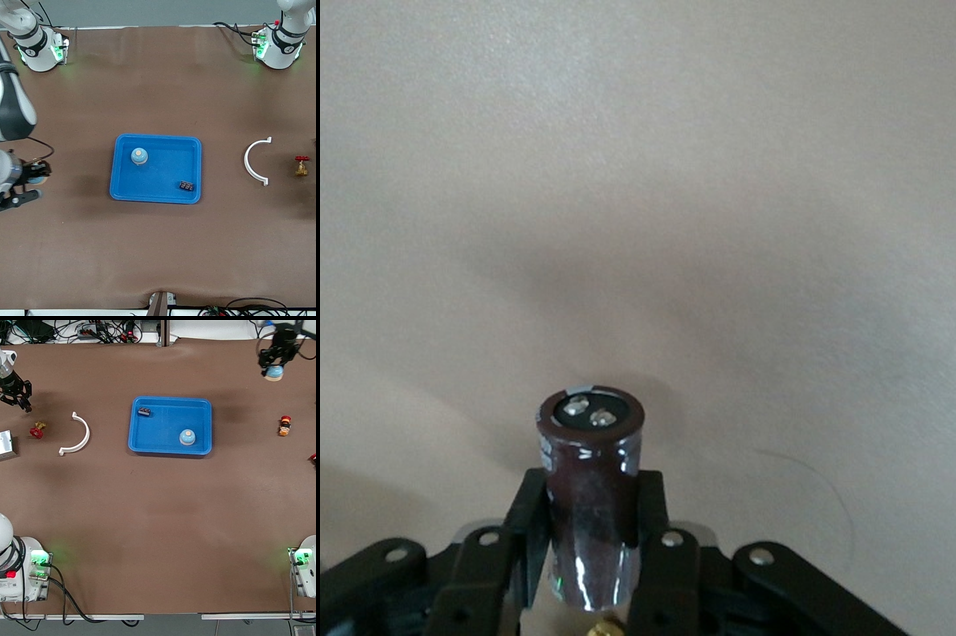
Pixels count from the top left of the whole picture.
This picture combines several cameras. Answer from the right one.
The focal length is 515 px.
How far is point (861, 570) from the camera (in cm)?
20.4
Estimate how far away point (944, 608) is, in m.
0.207
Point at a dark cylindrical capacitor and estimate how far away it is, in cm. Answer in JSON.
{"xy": [592, 496], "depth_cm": 13.8}
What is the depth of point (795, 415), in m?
0.188
